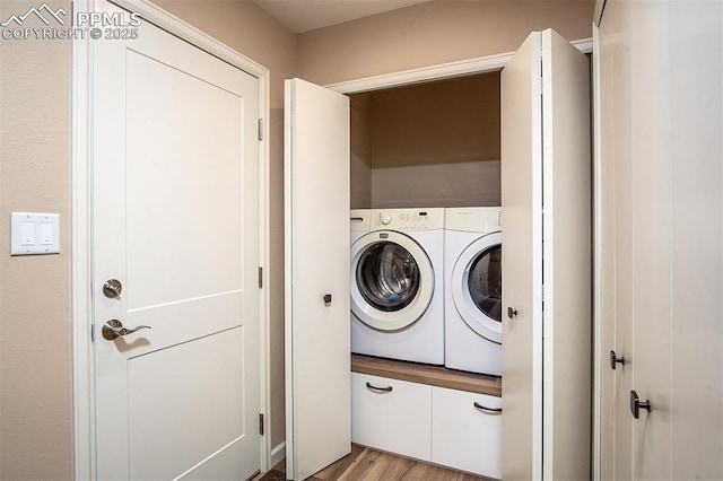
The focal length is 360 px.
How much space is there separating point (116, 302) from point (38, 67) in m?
0.77

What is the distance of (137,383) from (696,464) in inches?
62.6

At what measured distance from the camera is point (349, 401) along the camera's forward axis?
2.10m

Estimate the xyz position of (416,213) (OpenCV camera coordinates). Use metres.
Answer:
(0.31, -0.15, 2.07)

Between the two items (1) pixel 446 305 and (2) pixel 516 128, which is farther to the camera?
(1) pixel 446 305

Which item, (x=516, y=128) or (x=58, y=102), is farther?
(x=516, y=128)

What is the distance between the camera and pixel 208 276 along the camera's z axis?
1.65m

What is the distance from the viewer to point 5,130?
1.00 metres

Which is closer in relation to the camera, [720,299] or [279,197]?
[720,299]

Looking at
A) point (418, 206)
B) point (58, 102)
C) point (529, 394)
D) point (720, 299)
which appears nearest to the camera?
point (720, 299)

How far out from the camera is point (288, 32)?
2150 millimetres

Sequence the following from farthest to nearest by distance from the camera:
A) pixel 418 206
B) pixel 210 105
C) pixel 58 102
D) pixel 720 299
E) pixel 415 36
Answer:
1. pixel 418 206
2. pixel 415 36
3. pixel 210 105
4. pixel 58 102
5. pixel 720 299

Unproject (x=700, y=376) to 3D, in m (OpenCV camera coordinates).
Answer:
(0.52, 0.21, 0.55)

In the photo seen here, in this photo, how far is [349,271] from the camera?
2.13 m

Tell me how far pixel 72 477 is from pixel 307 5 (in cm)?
223

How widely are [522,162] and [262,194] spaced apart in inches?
49.4

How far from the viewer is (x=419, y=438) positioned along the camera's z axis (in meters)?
1.99

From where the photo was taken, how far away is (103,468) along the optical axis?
4.13 ft

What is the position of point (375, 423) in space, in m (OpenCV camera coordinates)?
(0.08, 1.06, 2.10)

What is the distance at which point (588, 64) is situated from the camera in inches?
60.3

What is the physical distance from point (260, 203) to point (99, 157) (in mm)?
773

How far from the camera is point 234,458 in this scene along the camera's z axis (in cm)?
178

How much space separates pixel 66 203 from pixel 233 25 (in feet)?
3.70
